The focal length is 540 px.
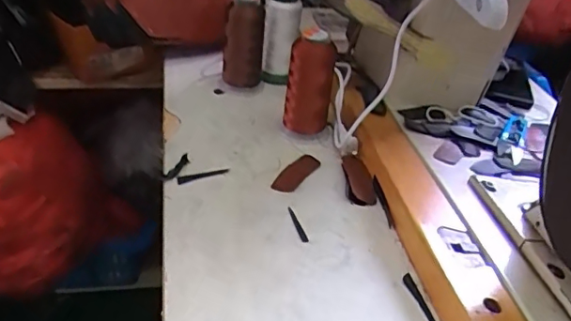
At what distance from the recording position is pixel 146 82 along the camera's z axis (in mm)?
1040

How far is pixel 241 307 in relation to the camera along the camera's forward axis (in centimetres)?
41.2

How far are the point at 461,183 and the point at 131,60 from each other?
71.7cm

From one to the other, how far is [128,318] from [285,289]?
0.986 meters

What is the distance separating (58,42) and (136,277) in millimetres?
545

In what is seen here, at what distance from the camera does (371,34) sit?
65.2cm

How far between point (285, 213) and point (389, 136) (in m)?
0.161

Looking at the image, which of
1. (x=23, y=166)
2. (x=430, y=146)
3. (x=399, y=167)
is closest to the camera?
(x=399, y=167)

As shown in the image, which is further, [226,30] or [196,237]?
[226,30]

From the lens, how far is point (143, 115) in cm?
121.6

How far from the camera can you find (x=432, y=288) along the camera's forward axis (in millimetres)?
442

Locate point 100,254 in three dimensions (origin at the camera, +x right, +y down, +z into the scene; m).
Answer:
(-0.424, 0.217, 1.250)

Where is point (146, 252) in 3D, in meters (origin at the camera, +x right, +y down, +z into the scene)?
(-0.310, 0.205, 1.215)

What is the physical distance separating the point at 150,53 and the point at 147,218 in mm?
369

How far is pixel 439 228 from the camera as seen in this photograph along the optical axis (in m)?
0.468

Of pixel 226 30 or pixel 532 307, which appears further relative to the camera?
pixel 226 30

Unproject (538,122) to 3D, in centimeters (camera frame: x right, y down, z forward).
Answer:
(34.2, -5.1, 73.4)

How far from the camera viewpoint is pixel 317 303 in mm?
419

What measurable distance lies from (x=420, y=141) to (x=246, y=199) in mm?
223

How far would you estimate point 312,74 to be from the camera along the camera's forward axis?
0.568m

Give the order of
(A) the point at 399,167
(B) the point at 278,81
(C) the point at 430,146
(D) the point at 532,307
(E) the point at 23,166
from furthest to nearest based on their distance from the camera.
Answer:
(E) the point at 23,166 → (B) the point at 278,81 → (C) the point at 430,146 → (A) the point at 399,167 → (D) the point at 532,307

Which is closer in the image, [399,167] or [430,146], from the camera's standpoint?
[399,167]

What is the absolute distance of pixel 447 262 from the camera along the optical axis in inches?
17.59
